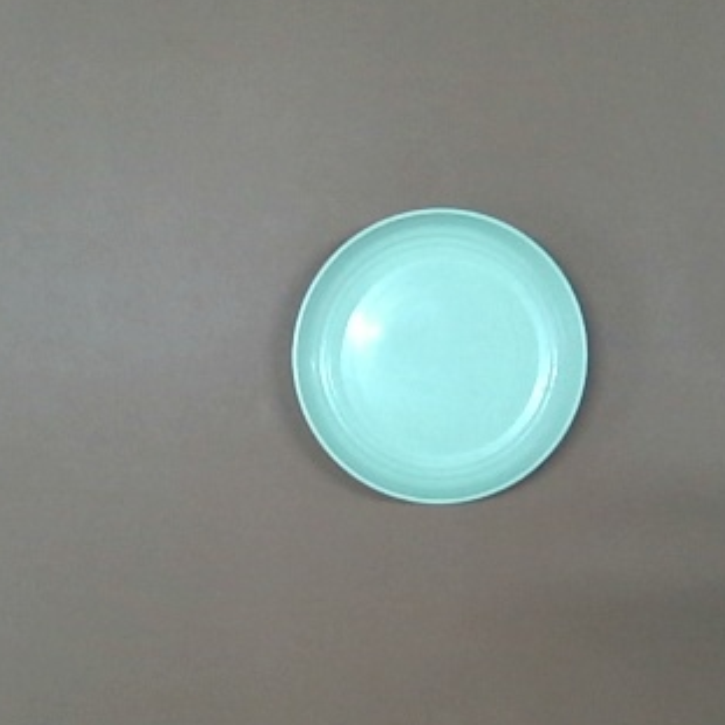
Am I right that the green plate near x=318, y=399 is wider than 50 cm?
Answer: no
